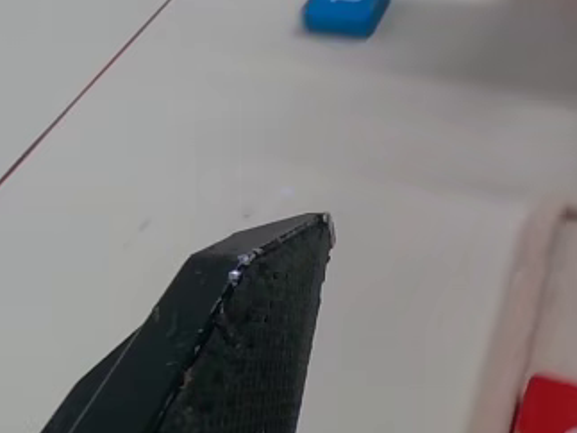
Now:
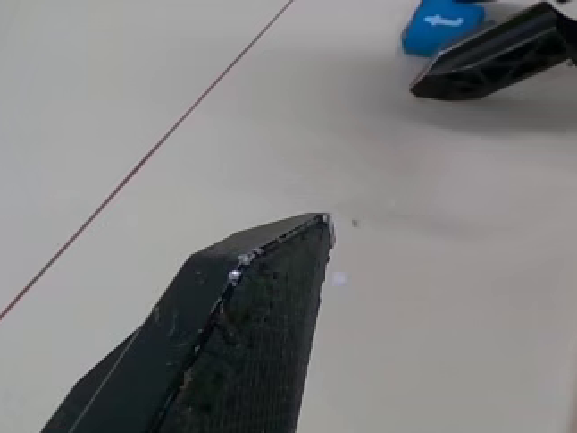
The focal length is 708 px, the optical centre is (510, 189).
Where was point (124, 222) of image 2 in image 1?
[0, 224]
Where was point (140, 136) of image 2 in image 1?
[21, 130]
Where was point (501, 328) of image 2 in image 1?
[397, 318]
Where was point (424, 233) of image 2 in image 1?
hidden
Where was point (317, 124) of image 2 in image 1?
[211, 110]
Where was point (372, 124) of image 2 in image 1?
[270, 107]
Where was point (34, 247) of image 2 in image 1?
out of view
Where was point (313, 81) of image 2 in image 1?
[209, 64]
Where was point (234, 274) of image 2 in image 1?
on the gripper
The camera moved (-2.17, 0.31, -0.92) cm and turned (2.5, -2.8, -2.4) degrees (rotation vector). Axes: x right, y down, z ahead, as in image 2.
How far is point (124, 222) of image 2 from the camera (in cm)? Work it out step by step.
Same point in image 1: (0, 224)
Lens distortion: too large to triangulate
Depth by eye ≈ 24.5 cm
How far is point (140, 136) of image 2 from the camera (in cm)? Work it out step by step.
Same point in image 1: (21, 130)
Lens distortion: too large to triangulate
Depth by eye ≈ 27.5 cm
